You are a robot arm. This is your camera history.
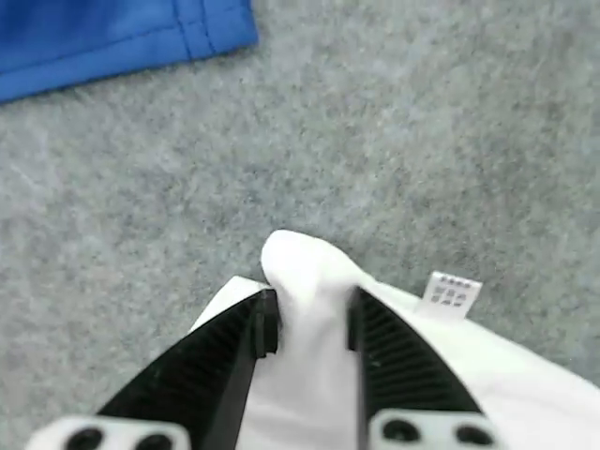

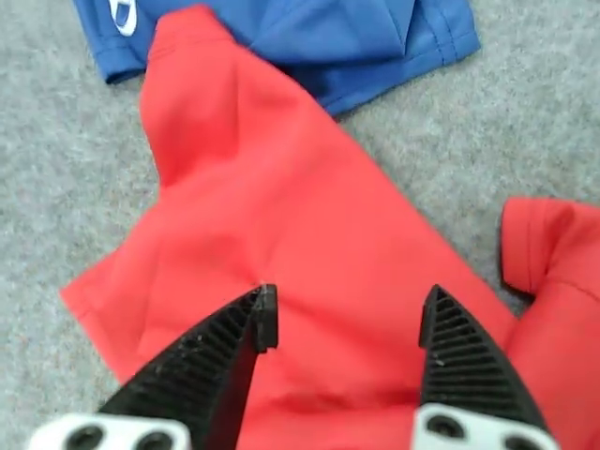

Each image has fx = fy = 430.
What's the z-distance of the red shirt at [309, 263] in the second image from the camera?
Looks like 19.3 cm.
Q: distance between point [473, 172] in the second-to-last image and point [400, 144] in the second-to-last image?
The distance is about 2.4 cm.
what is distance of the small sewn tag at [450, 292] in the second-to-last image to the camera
The camera is 13.4 cm from the small sewn tag at [450, 292] in the second-to-last image.
